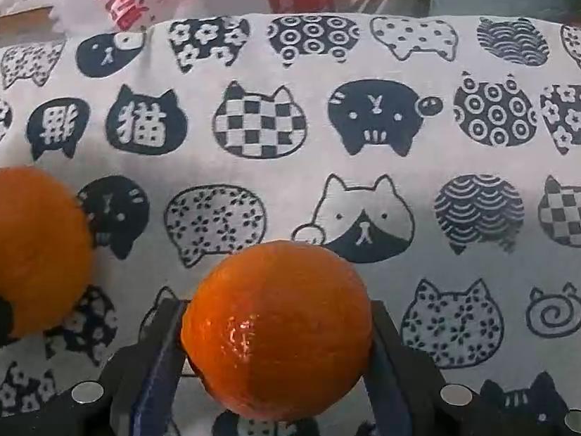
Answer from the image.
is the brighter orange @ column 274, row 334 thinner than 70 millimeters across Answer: yes
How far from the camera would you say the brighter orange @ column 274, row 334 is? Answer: around 88 millimeters
